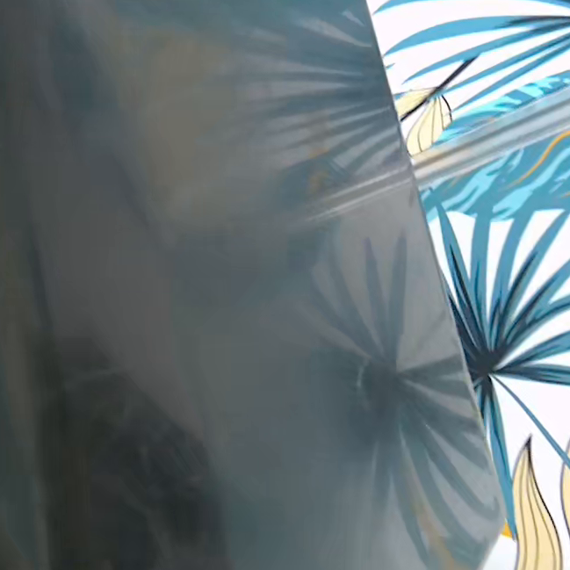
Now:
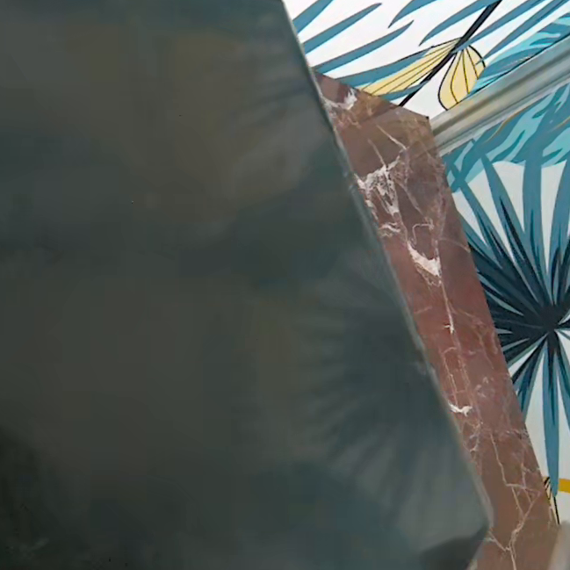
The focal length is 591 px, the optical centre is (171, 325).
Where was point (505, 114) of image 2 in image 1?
[462, 168]
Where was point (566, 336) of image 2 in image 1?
[498, 382]
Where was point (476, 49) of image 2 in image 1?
[447, 101]
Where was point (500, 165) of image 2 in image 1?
[453, 215]
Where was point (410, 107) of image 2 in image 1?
hidden
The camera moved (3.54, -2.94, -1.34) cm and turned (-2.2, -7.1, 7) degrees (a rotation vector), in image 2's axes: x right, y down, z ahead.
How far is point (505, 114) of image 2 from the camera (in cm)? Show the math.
Match in image 1: (462, 168)
Lens distortion: small, but non-square pixels can throw off triangulation
Estimated depth ≈ 74.4 cm
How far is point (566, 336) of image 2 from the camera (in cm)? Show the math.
Match in image 1: (498, 382)
Lens distortion: small
Without the rotation = (498, 382) rotated by (2.2, 7.1, -7) degrees = (604, 315)
Disparity in x = 604 − 566 = 38 px
Pixels from centre = 604 − 171 = 433 px
Depth = (focal length × move right − pixels from centre × move ahead) ÷ disparity = (591 × 3.54 − 433 × (-1.34)) ÷ 38 = (2092.14 − (-580.22)) ÷ 38 = 2672.36 ÷ 38 = 70.3 cm
